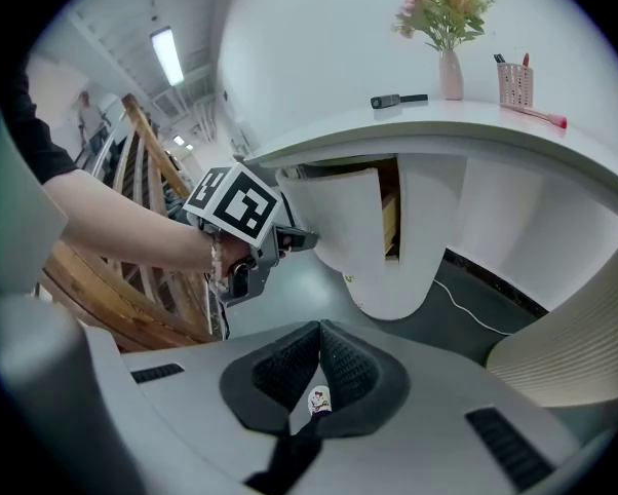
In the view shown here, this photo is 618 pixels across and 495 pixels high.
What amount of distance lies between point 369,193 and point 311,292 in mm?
867

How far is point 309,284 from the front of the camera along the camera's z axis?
0.997 m

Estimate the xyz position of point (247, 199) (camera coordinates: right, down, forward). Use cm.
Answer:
(-6.2, -4.8, 14.8)

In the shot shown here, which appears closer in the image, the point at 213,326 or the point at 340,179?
the point at 340,179

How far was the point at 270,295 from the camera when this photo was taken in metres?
1.067

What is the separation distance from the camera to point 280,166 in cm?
17.8

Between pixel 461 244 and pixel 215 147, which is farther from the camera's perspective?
pixel 215 147

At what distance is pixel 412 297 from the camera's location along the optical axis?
0.465 metres

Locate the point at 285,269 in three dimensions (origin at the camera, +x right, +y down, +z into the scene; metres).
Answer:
(-0.177, 0.169, 1.179)

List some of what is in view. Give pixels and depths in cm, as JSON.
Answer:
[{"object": "drawer", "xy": [342, 231], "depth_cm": 22.3}]

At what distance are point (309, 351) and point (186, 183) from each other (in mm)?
2878

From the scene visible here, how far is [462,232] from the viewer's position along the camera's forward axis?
20.53 inches

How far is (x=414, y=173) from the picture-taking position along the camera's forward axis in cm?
17.2

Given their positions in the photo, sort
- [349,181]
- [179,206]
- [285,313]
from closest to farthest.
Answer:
[349,181] → [285,313] → [179,206]

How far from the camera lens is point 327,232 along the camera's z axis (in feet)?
0.802

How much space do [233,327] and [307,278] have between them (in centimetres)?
64.4

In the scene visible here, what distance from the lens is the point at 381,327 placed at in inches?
25.45

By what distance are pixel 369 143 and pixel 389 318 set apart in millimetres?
720
